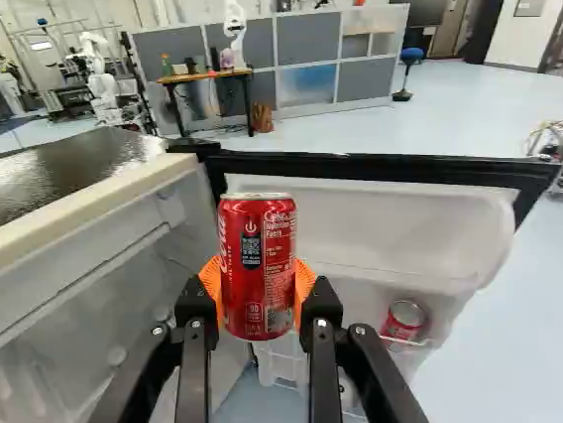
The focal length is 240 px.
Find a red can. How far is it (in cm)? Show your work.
Pixel: (257, 301)
Endpoints: (221, 266), (294, 266)
Size in pixels = 294 - 221 = 73 px
True size: about 5.2 cm
Distance = focal length * true size / size in pixels = 240 * 5.2 / 73 = 17.1 cm
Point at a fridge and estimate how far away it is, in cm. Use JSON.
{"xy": [103, 211], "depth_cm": 30.9}
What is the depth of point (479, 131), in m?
2.483
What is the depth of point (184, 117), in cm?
342.1
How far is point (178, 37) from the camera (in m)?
2.781
